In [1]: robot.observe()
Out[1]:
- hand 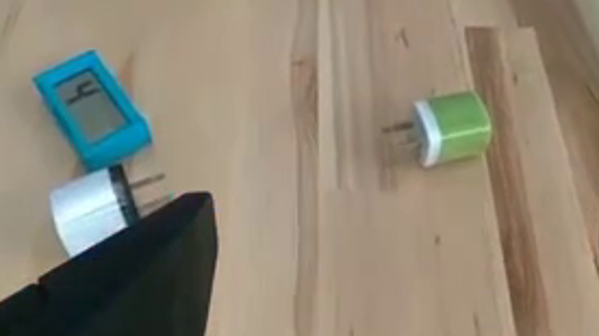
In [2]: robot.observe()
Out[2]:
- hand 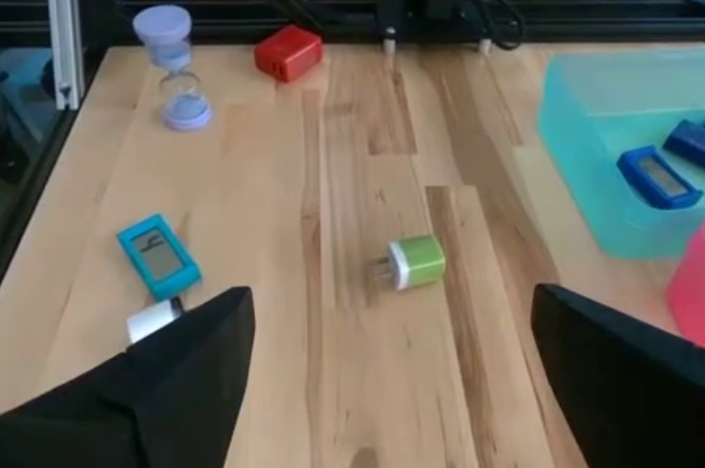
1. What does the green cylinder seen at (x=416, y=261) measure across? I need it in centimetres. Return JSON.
{"value_cm": 3.8}
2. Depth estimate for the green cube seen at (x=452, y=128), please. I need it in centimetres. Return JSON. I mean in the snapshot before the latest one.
{"value_cm": 34.7}
